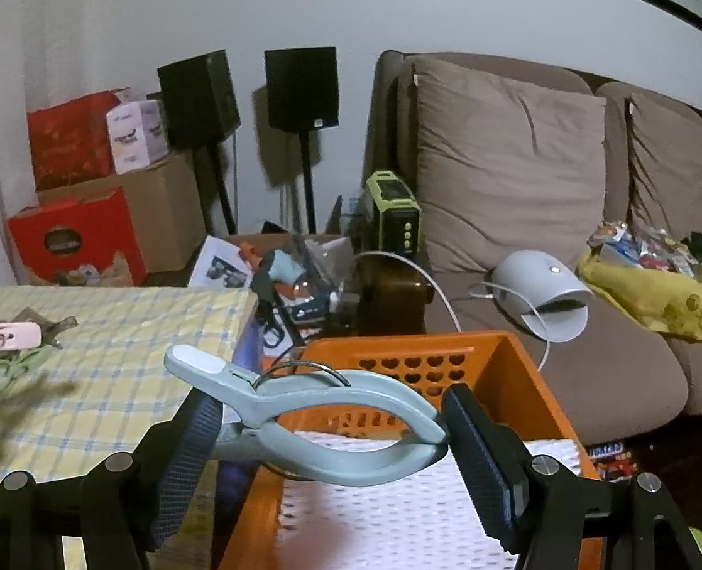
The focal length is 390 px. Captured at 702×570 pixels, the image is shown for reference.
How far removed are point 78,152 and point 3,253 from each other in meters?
0.296

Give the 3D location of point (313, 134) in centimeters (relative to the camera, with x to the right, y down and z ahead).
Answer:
(-11.2, -45.9, 111.6)

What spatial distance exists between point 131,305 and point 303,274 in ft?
1.317

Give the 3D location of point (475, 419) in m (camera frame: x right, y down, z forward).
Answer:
(0.033, 0.036, 0.095)

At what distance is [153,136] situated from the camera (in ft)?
2.622

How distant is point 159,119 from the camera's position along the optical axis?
840 millimetres

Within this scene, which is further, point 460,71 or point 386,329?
point 460,71

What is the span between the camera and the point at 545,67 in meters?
0.886

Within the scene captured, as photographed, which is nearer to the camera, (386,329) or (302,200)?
(386,329)

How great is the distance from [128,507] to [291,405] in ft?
0.174

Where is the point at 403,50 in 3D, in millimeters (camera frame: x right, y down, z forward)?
(161, -689, 983)

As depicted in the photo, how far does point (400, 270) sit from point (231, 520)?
1.239ft

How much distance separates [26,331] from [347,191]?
1082 millimetres

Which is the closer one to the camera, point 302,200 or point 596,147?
point 596,147

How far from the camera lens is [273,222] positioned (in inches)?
49.35

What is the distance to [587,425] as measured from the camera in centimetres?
52.2

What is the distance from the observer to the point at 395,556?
0.203 metres

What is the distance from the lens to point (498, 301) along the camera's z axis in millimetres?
726

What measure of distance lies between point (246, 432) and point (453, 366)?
36.1cm

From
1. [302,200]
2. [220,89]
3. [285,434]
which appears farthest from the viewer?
[302,200]

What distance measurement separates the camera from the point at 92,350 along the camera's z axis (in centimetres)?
36.2

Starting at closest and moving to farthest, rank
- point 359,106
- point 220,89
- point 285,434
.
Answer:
1. point 285,434
2. point 220,89
3. point 359,106

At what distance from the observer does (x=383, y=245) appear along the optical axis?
0.551 m
